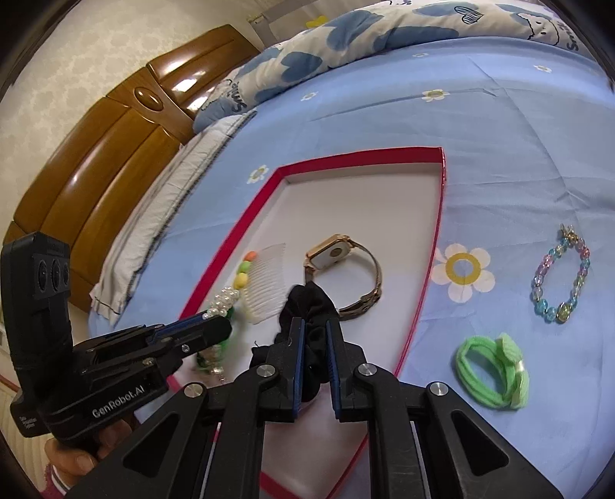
Checking pixel (374,288) against pixel (284,142), the farther from the camera turns out to be pixel (284,142).
Given pixel (438,119) and pixel (500,205), the farther one from the lens is pixel (438,119).
The z-distance from the camera to pixel (486,273) is 12.5 cm.
The range from the camera to pixel (272,220) is 27.4 cm.
Pixel (132,362) appears at a camera distance of 9.1 cm.
